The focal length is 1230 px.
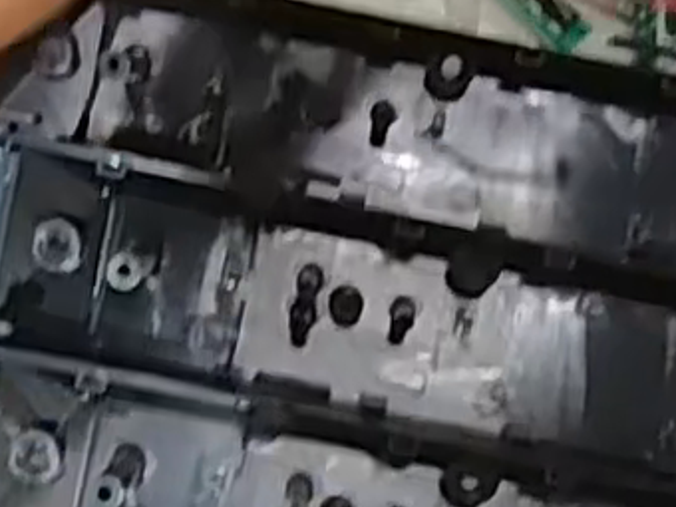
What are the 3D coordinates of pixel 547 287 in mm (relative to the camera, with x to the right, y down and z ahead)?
(54, 9, 317)

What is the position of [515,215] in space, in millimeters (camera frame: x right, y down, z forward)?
(46, -10, 321)

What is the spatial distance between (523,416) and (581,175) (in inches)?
2.55

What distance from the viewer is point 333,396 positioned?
0.312 metres

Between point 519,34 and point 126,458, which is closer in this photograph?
point 126,458

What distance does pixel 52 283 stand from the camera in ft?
1.024

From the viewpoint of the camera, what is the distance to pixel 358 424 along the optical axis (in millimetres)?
311

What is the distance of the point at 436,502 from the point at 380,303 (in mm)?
51

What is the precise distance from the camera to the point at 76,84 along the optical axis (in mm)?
320

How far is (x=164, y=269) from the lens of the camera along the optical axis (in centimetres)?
31.5

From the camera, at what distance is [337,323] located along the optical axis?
31.6cm

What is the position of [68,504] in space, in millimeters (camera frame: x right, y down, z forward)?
(-65, 61, 303)

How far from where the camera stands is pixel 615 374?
31.6 cm

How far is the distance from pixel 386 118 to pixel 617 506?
11.5 cm

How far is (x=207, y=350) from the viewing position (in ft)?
1.029

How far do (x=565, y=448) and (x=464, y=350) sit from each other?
3.5 cm

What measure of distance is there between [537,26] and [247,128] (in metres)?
0.085

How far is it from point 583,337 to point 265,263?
8.4cm

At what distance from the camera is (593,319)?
0.316m
